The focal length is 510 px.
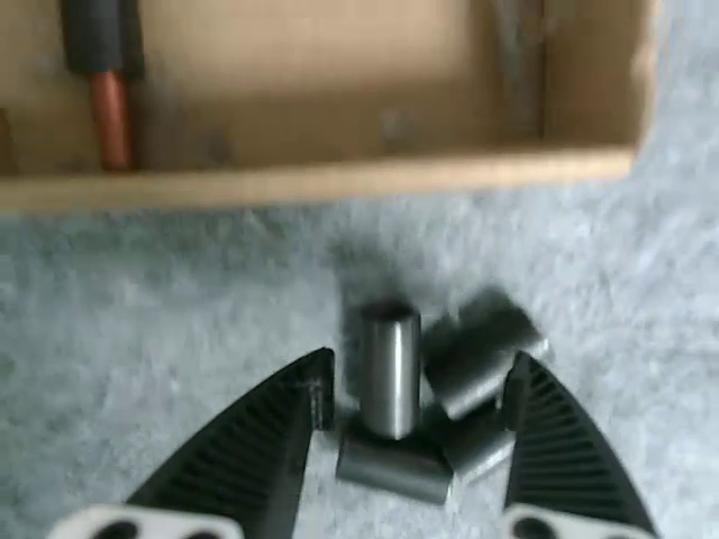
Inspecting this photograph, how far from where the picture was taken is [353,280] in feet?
0.496

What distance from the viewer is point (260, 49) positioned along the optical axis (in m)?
0.136

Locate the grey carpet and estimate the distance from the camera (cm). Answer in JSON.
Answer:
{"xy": [170, 292], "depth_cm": 15.3}

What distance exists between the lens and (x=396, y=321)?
0.140m

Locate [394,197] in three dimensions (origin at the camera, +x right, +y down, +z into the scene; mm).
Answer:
(6, -21, 146)

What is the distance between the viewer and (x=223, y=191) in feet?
0.310

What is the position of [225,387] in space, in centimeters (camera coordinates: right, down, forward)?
(-4.6, 3.7, 15.9)

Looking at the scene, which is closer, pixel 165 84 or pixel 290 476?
pixel 290 476

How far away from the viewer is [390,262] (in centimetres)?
15.0

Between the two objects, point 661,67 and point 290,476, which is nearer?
point 290,476

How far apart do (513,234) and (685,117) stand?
0.182 feet

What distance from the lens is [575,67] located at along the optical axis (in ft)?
0.390

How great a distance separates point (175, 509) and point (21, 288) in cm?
11.3

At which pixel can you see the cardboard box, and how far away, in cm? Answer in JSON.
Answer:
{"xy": [338, 181], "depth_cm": 9.4}

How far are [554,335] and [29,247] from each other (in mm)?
159

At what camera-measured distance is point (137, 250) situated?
0.495ft

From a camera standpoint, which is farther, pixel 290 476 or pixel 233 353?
pixel 233 353

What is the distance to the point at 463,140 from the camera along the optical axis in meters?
0.139

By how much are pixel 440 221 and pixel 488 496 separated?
9.1cm
